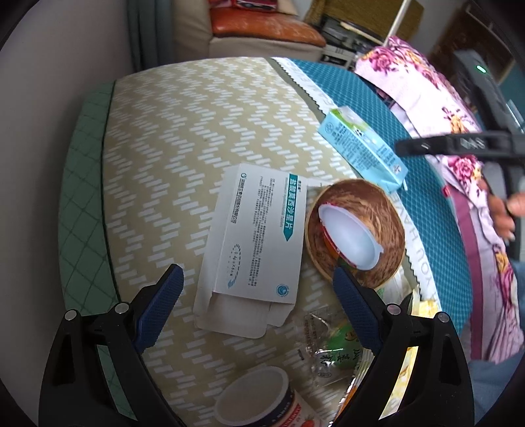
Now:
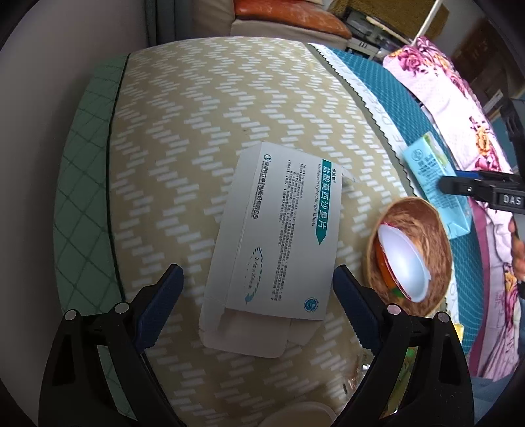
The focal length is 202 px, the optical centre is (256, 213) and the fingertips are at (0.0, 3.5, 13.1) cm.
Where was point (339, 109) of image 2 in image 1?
[291, 114]
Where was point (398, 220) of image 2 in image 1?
[344, 201]
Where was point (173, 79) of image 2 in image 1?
[151, 103]
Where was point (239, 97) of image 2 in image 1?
[202, 113]
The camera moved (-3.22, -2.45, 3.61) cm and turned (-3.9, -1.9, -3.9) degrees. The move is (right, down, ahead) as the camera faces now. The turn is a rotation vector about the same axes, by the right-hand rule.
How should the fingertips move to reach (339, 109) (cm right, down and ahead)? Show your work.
In image 1: (291, 114)
Lens distortion: too large to triangulate
Depth by eye ≈ 19.8 cm
Right of the camera ≈ 9.6 cm
Down from the camera ≈ -12.2 cm
From the fingertips = (right, down, depth) - fingertips = (9.6, -12.2, 19.8) - (0.0, 3.5, 13.1) = (9.6, -15.7, 6.7) cm
Would the fingertips close on that exact spot? no
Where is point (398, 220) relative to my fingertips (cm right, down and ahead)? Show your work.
In image 1: (344, 201)
Lens distortion: too large to triangulate
Depth by eye ≈ 14.6 cm
Right of the camera ≈ 12.5 cm
Down from the camera ≈ 0.6 cm
From the fingertips = (right, down, depth) - fingertips = (12.5, 0.6, 14.6) - (0.0, 3.5, 13.1) = (12.5, -2.9, 1.5) cm
Would the fingertips close on that exact spot? no
